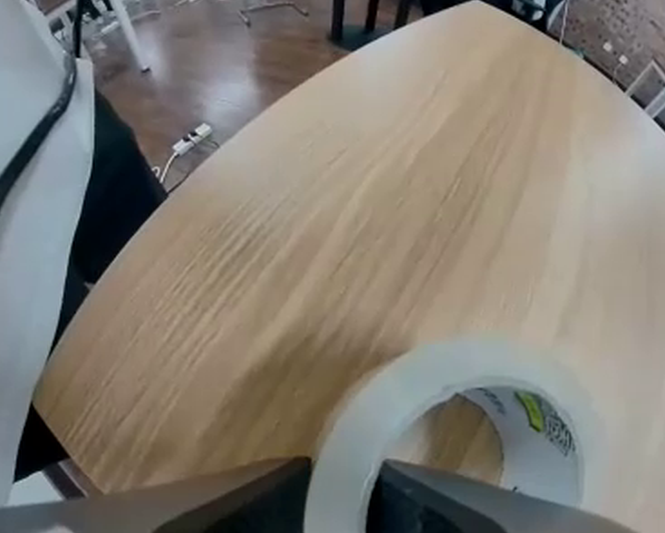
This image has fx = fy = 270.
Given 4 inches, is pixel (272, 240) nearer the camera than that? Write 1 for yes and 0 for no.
0

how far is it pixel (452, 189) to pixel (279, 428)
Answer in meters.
0.166

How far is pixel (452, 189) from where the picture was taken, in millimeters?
164

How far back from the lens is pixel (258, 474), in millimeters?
69

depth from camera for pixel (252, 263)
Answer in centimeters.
13.8

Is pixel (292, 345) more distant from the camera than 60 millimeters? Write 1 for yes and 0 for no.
1

